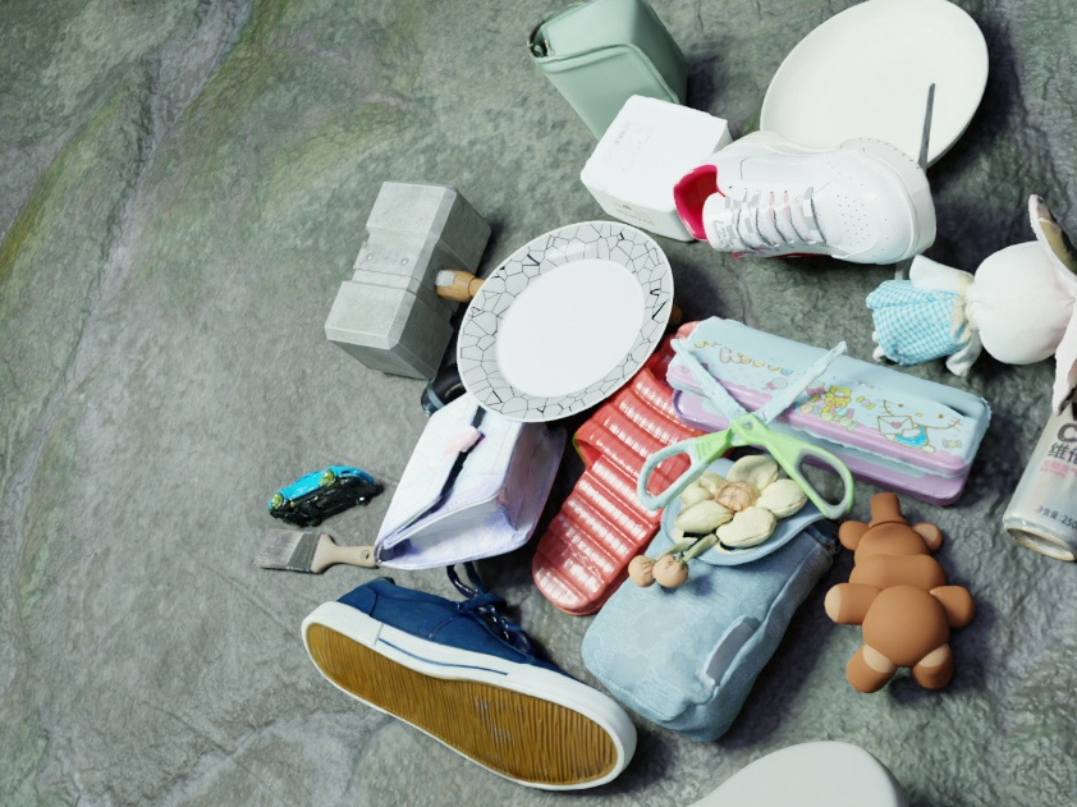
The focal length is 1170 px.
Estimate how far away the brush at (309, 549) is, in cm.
105.8
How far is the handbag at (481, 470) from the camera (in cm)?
92.4
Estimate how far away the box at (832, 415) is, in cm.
80.2
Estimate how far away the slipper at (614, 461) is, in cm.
87.8
